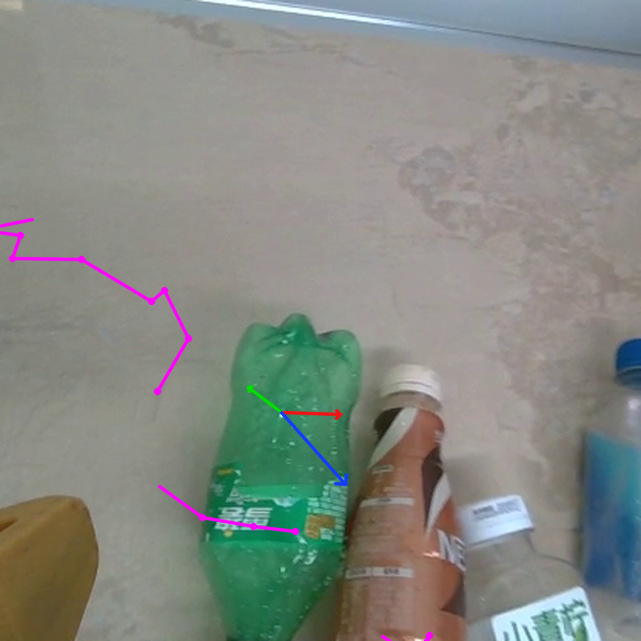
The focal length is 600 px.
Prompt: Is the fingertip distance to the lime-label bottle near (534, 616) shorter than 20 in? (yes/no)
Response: Yes.

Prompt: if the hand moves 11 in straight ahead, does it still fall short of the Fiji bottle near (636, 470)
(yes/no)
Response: No.

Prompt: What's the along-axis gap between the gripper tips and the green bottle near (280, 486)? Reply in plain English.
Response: 4.6 in forward.

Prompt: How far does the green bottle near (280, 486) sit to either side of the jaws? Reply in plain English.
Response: 1.6 in to the left, more or less.

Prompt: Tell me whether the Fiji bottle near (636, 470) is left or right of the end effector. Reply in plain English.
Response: Right, as far as I can tell.

